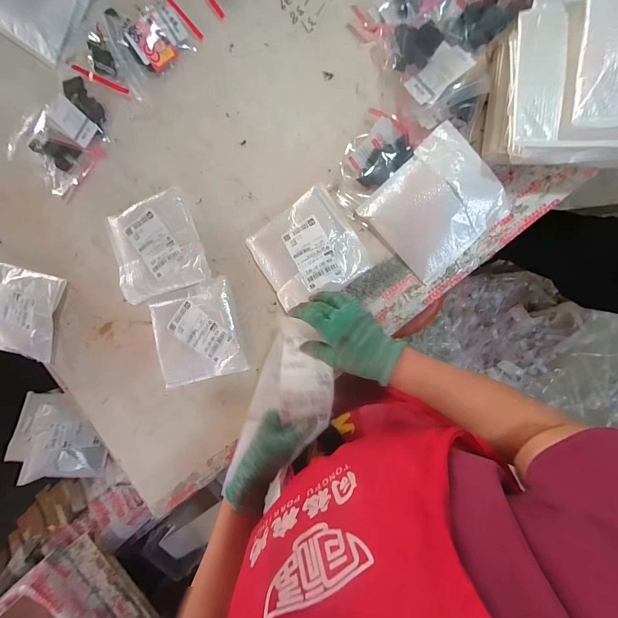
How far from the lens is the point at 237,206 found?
1.954 feet

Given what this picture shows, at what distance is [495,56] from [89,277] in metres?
0.90

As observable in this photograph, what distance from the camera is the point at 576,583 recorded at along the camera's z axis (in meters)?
0.15

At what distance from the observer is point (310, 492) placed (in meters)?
0.30

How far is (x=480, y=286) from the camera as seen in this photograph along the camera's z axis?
131.7 centimetres

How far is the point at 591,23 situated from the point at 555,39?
0.04m

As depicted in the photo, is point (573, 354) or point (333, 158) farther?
point (573, 354)

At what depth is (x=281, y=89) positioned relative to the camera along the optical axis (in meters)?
0.57

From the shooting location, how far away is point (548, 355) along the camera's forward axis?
1364mm

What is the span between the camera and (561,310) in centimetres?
136.3

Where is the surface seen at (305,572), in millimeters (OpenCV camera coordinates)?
(-3, 213, 237)

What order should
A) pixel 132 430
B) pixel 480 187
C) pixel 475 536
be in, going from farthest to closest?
pixel 132 430
pixel 480 187
pixel 475 536

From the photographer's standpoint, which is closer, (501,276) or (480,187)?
(480,187)

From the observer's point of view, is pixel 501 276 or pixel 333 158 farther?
pixel 501 276

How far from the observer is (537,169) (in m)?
0.53

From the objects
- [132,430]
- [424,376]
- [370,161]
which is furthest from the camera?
[132,430]

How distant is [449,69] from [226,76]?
416 millimetres

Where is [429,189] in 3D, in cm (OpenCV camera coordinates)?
(20.5, -20.3, 49.7)

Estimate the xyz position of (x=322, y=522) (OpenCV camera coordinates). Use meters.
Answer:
(0.012, 0.194, 0.265)

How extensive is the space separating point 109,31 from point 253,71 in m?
0.27

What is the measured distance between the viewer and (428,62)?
50.2 centimetres

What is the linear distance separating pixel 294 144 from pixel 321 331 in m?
0.41

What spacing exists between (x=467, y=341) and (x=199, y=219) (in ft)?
4.10
